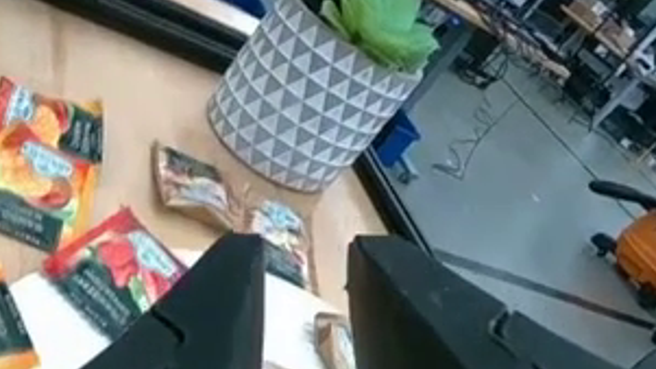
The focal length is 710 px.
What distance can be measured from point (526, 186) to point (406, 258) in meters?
4.17

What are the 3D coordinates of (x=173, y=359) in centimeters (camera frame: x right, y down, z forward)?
(-1.4, 1.6, 6.4)

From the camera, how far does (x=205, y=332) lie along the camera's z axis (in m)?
0.07

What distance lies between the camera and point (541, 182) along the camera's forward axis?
4.33 meters

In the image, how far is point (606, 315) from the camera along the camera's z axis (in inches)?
132.18

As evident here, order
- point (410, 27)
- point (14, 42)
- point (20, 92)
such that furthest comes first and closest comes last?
point (410, 27) → point (14, 42) → point (20, 92)

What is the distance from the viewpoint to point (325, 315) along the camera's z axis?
455 millimetres

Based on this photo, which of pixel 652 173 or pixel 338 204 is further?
pixel 652 173

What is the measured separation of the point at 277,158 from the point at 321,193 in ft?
0.22

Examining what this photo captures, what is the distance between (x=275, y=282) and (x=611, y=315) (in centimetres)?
325.0

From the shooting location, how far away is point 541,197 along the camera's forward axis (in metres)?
4.12

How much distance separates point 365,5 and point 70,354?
1.028 feet

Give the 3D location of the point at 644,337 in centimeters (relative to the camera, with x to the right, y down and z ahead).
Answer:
(139.5, 67.4, 342.5)

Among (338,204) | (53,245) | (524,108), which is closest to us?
(53,245)

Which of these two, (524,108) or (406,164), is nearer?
(406,164)

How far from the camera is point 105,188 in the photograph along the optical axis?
16.42 inches

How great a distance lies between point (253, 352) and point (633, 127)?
5.71m

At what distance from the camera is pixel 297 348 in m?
0.42

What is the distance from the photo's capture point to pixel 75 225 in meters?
0.37

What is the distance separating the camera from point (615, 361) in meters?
3.04

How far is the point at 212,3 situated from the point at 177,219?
0.40 meters

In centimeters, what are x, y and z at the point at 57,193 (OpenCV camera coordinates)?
(-15.0, 0.5, 37.6)

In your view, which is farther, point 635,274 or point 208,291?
point 635,274
